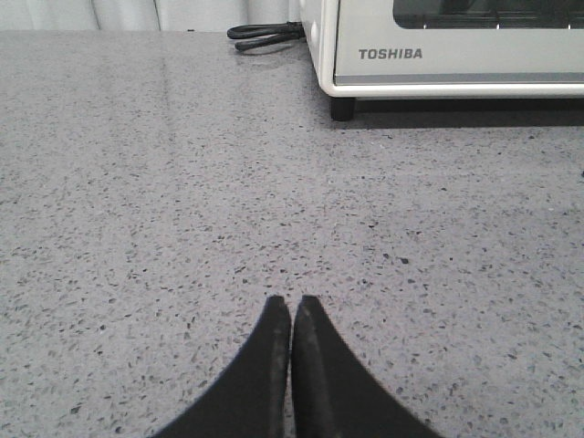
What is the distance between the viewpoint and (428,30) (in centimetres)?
28.2

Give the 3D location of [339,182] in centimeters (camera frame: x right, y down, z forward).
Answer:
(2.8, -1.1, 26.2)

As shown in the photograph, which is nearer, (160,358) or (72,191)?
(160,358)

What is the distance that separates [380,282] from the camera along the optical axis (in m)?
0.20

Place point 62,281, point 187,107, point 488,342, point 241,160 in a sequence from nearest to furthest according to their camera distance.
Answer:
point 488,342
point 62,281
point 241,160
point 187,107

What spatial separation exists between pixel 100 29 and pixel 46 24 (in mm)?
67

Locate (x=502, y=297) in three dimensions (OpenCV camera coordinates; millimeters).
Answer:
(86, 40, 187)

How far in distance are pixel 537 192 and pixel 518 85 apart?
0.266 feet

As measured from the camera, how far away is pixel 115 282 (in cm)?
19.6

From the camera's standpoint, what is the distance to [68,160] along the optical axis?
0.944 feet

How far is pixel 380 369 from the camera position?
0.16 metres

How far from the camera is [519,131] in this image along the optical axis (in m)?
0.32

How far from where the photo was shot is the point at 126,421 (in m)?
0.14

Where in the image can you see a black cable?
(264, 36)

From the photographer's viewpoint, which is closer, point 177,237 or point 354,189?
point 177,237

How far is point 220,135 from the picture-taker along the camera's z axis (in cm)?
31.7

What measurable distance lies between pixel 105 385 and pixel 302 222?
0.378 ft

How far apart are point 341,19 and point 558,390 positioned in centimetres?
22.1
